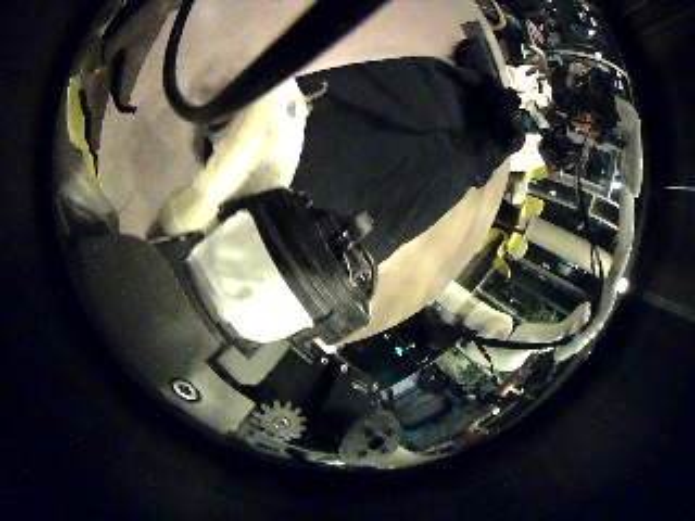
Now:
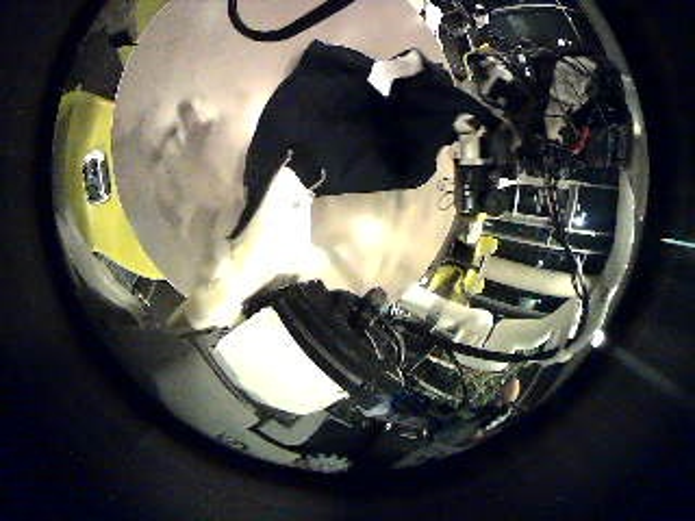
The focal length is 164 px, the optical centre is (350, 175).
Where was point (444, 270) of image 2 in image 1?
[488, 234]
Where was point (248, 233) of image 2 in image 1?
moved
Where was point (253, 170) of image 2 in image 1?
moved
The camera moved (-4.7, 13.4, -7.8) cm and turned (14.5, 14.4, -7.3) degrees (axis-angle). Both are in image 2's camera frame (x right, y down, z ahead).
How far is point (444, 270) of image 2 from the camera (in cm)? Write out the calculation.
Same point in image 1: (488, 234)
Lens distortion: too large to triangulate
Estimated depth ≈ 227.8 cm
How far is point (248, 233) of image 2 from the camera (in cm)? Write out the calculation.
Same point in image 1: it moved, so can't triangulate
Estimated depth ≈ 16.4 cm
